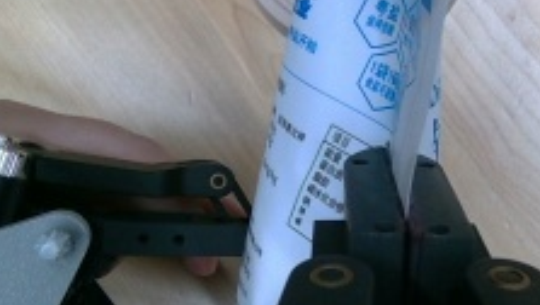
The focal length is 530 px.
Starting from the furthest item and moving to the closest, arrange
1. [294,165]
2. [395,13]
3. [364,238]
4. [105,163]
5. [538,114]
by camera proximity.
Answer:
[538,114]
[105,163]
[294,165]
[395,13]
[364,238]

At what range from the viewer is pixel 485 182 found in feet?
0.806

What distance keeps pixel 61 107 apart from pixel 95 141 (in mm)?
102

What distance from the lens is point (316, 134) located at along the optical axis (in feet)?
0.437

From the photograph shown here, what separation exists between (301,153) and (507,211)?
0.154 meters

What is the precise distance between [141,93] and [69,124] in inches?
3.39

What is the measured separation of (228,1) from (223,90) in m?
0.045

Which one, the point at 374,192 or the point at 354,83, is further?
the point at 354,83

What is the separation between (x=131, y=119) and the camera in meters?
0.277

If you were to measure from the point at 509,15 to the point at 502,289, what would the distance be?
21.9cm

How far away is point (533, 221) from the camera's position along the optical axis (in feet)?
0.790

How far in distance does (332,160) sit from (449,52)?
5.86 inches

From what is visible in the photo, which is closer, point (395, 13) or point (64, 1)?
point (395, 13)

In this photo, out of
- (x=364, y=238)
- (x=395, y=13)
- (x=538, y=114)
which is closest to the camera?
(x=364, y=238)

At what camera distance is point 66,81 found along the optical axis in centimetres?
28.4

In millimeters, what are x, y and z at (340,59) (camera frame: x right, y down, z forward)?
(17, -22, 125)

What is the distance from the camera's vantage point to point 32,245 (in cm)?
12.0

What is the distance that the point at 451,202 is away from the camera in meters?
0.087

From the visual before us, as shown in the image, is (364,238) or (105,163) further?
(105,163)

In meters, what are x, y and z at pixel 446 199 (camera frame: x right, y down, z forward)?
(0.031, 0.008, 0.089)

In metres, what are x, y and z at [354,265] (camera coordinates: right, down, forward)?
(0.012, 0.016, 0.074)

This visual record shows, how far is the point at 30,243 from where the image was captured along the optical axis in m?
0.120

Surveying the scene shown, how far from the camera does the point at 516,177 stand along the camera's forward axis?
0.243 m
